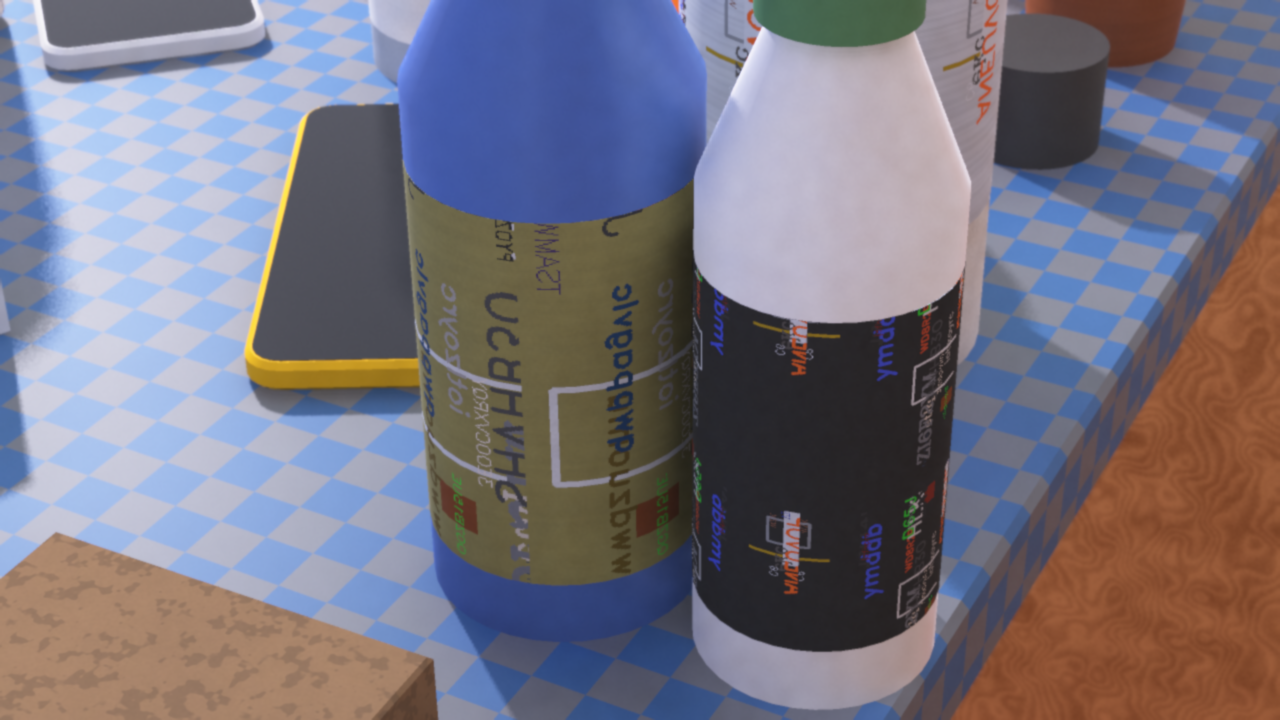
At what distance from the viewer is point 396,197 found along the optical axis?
0.601m

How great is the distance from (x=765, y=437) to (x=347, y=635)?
0.084m

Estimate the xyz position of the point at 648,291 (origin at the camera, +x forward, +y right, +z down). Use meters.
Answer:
(0.416, 0.002, -0.013)

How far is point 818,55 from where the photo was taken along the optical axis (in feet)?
1.228

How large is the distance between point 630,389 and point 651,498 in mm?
28

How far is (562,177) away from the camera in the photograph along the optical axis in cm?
39.7

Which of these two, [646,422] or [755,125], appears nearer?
[755,125]

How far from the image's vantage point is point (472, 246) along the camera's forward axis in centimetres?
40.9

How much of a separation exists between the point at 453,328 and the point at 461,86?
51mm

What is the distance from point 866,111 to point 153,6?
395 millimetres

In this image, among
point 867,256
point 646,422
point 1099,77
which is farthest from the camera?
point 1099,77

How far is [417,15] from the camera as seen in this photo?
0.661m

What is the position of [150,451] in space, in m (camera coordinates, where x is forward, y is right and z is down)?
(0.515, -0.115, 0.021)

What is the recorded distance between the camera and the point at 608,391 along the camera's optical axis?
424mm

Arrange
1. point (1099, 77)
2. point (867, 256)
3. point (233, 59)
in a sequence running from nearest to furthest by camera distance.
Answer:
point (867, 256) < point (1099, 77) < point (233, 59)

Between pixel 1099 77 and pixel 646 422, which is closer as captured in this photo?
pixel 646 422

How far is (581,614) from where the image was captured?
0.452 meters

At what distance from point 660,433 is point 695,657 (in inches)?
1.94

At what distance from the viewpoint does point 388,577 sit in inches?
18.67

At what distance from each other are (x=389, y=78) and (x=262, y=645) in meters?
0.330

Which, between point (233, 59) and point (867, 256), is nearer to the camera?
point (867, 256)

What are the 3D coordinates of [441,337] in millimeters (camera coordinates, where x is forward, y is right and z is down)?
(427, -39, -4)

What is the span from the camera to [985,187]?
0.523 m
